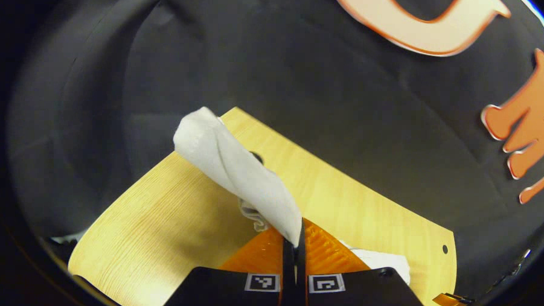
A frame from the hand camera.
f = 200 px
Pixel (434, 157) or the light wooden tabletop located at (162, 231), which one's closer?
Answer: Going with the light wooden tabletop located at (162, 231).
Pixel (226, 215) — depth? Round it.
Answer: Around 14 in.
Let me know how far beyond pixel (426, 138) pixel (362, 142) sits along the viewing direction. Round it.
Answer: Roughly 4 in.
Depth estimate for pixel (175, 186), please. Round it.
Answer: It's roughly 14 in from the lens.
Range to pixel (412, 75)? Round it.
Answer: 11 in, roughly.
I'd like the distance from the camera to pixel (378, 140). Round it.
Answer: Looks like 17 in.
how far is the light wooden tabletop located at (162, 231) from pixel (426, 138) in real life
Round it.
Answer: The distance is about 24 in.
Pixel (434, 157) from pixel (175, 186), distance? Round it.
Answer: Around 25 in, point to point.
